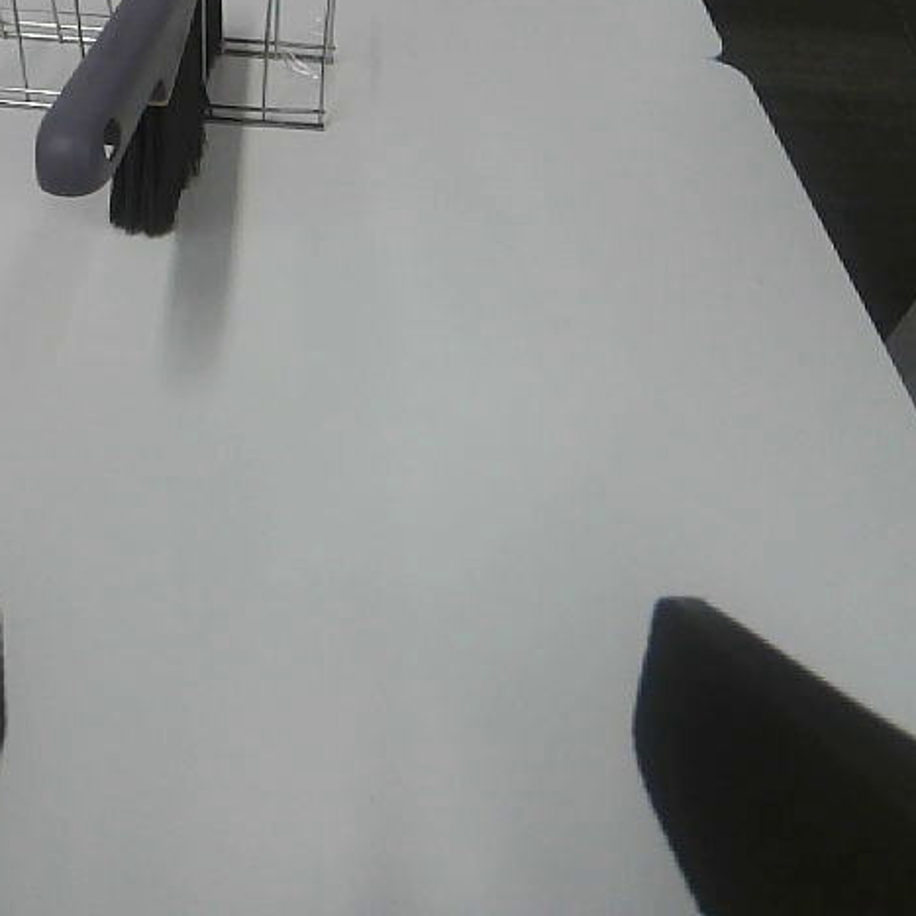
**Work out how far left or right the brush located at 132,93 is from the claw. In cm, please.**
About 7.2 centimeters left, I think.

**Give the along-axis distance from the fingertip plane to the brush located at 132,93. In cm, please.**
Roughly 32.7 centimeters ahead of the tips.

